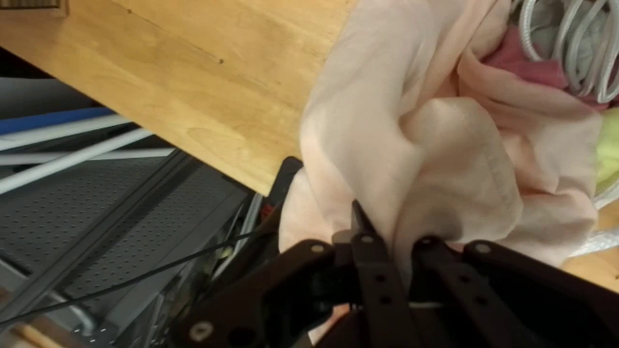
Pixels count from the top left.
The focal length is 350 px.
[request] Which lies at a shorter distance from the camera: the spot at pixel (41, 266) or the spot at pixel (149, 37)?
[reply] The spot at pixel (149, 37).
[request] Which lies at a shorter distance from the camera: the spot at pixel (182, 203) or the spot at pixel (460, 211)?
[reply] The spot at pixel (460, 211).
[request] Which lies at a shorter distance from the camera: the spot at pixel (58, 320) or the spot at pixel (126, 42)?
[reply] The spot at pixel (126, 42).
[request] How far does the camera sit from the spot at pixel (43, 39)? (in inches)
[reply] The camera is 20.2 inches from the spot at pixel (43, 39).
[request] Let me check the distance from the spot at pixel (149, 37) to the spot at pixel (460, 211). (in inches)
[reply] That's roughly 17.9 inches.
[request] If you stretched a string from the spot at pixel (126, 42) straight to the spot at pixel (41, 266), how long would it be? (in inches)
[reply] About 23.6 inches.
